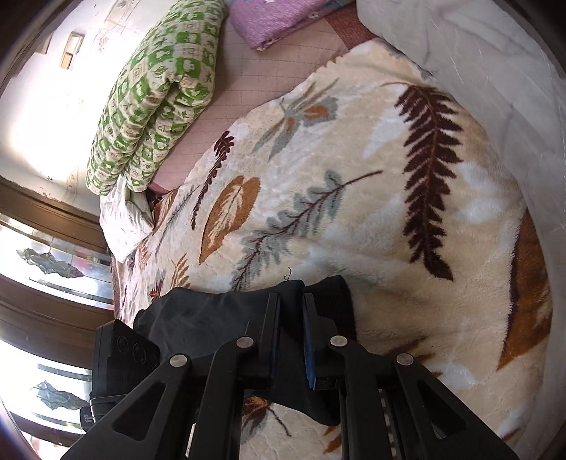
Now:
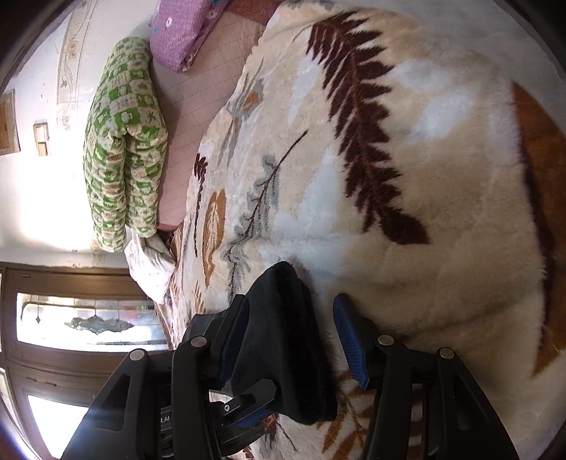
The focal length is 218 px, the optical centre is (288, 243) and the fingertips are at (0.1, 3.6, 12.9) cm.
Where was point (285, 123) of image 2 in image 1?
[359, 154]
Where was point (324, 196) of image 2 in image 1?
[385, 228]
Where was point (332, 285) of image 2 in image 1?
[375, 294]
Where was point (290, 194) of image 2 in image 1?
[352, 213]
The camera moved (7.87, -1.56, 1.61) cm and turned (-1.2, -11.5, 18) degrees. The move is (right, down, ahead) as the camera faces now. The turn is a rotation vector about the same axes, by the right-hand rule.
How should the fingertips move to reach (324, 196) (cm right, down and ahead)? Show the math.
Match in image 1: (385, 228)
Lens distortion: too large to triangulate
Depth by eye ≈ 12.8 cm
Right of the camera = (x − centre x) × depth / focal length = (324 − 288) × 12.8 / 218 = 2.1 cm
Down from the camera = (y − centre y) × depth / focal length = (196 − 243) × 12.8 / 218 = -2.8 cm
Offset = (right, down, depth) − fingertips = (2.1, -2.8, 12.8) − (0.1, 3.6, 12.9) = (2.0, -6.4, -0.1) cm
Between the fingers? no
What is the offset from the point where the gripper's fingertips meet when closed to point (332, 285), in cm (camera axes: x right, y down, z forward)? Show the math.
Match in image 1: (375, 294)
Lens distortion: too large to triangulate
Depth by eye ≈ 12.0 cm
Right of the camera = (x − centre x) × depth / focal length = (332 − 288) × 12.0 / 218 = 2.4 cm
Down from the camera = (y − centre y) × depth / focal length = (285 − 243) × 12.0 / 218 = 2.3 cm
Offset = (right, down, depth) − fingertips = (2.4, 2.3, 12.0) − (0.1, 3.6, 12.9) = (2.3, -1.3, -0.9) cm
Between the fingers? maybe
